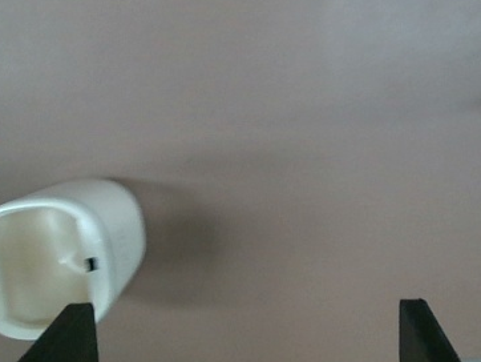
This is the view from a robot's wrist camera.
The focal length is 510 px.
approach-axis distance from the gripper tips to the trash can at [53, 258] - 32.1 centimetres
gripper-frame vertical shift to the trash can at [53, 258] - down by 12.3 centimetres
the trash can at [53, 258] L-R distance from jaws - left by 21.5 centimetres
